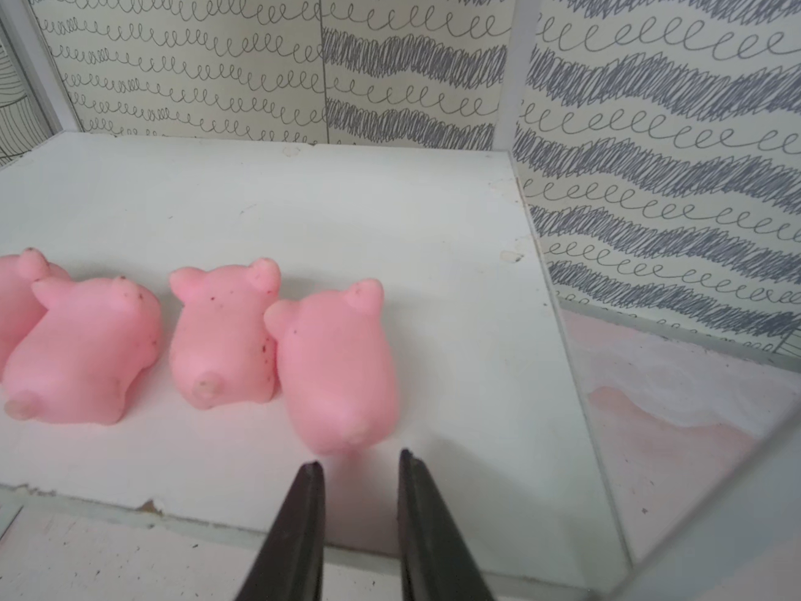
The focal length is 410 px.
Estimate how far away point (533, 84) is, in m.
0.31
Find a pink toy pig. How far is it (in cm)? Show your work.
Location: (335, 363)
Opposite edges: (281, 384), (391, 357)
Span in the image = √((391 - 281)² + (384 - 357)²) = 113 px
Actual span ≈ 2.9 cm
Depth = focal length · actual span / span in the image = 410 · 2.9 / 113 = 10.5 cm
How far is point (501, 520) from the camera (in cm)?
9.5
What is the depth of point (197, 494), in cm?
10.1
